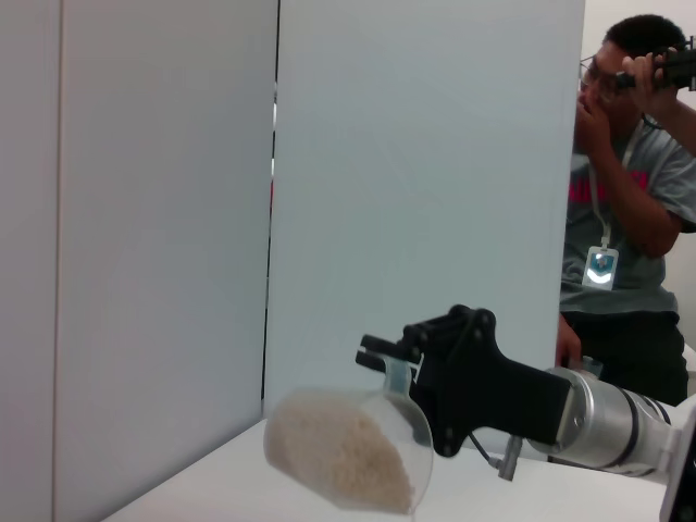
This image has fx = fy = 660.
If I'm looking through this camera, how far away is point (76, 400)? 596 mm.
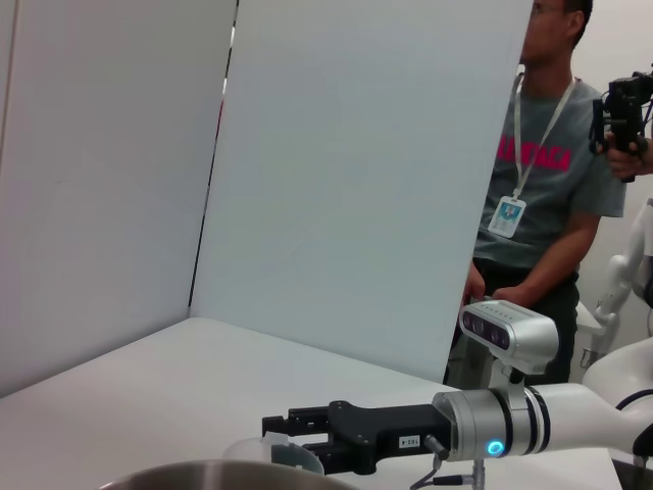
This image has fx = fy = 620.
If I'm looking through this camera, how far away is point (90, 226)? 676 mm.
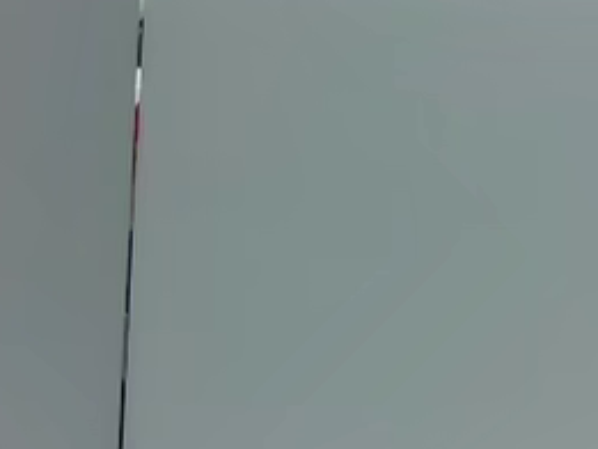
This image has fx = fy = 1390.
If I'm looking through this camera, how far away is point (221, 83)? 904 mm.
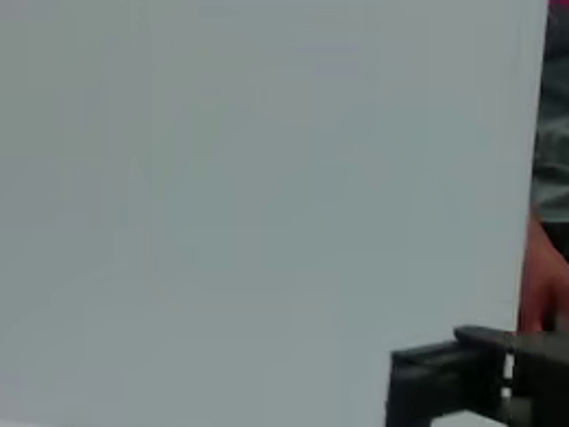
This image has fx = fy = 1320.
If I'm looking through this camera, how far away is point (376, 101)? 845 mm.
